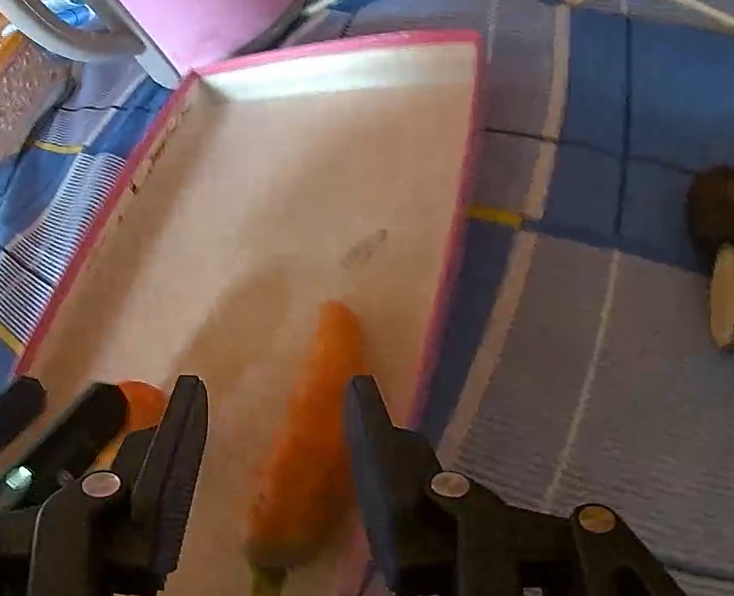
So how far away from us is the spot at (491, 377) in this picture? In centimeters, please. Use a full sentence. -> The spot at (491, 377) appears at a camera distance of 17.1 cm.
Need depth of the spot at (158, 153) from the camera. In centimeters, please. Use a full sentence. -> Relative to the camera, the spot at (158, 153) sits at a depth of 26.9 cm.
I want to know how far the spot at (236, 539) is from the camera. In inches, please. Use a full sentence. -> The z-distance from the camera to the spot at (236, 539) is 6.5 in.
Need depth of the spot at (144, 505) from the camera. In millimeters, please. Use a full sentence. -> The distance from the camera to the spot at (144, 505) is 72 mm.
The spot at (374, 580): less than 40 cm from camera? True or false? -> true
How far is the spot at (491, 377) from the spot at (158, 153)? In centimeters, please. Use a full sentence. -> The Euclidean distance from the spot at (491, 377) to the spot at (158, 153) measures 22.3 cm.
